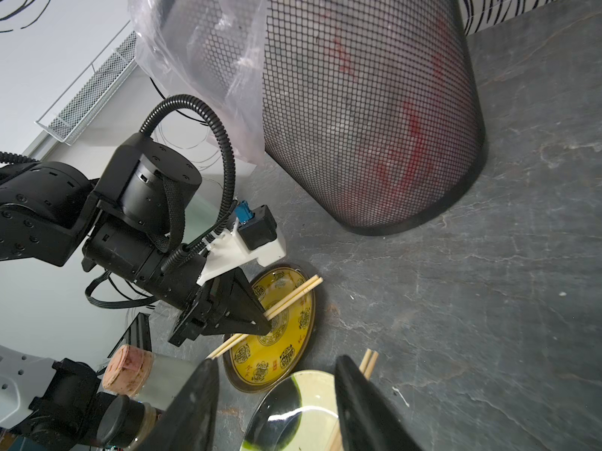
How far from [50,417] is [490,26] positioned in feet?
2.566

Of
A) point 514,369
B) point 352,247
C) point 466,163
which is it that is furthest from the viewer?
point 352,247

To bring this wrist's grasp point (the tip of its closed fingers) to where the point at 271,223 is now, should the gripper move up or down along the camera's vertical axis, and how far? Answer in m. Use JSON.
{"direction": "up", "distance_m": 0.052}

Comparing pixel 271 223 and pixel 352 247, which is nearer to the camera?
pixel 271 223

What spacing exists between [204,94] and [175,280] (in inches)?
6.10

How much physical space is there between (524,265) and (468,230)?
4.6cm

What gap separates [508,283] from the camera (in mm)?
200

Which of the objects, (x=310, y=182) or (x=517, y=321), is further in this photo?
(x=310, y=182)

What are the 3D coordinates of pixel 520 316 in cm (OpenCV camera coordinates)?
(14.5, 5.7, 18.5)

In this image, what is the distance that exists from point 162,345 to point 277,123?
1.557ft

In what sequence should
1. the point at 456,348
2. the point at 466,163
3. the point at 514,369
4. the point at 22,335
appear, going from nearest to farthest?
the point at 514,369
the point at 456,348
the point at 466,163
the point at 22,335

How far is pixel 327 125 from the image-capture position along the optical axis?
0.196 meters

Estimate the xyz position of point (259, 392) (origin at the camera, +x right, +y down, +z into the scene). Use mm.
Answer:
(-44, 161, 260)

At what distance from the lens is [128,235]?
0.700ft

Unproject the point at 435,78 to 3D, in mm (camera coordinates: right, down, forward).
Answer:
(96, -99, 193)

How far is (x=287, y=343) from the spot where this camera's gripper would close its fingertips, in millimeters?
204

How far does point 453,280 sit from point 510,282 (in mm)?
34

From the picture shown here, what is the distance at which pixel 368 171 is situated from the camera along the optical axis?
0.738 ft

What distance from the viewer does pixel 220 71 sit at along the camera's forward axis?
0.166 metres

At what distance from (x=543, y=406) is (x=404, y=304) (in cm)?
9.5

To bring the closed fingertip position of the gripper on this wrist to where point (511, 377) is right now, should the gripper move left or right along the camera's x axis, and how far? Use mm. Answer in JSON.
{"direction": "right", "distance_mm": 139}

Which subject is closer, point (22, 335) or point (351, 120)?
point (351, 120)

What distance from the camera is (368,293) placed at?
26.4 cm

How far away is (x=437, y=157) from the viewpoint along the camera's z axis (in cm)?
22.7

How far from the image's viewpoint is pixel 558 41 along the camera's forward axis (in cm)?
29.4

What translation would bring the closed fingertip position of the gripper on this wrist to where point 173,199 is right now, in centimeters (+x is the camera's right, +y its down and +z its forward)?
(-9.1, -7.0, 9.4)

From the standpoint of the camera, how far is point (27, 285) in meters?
0.511
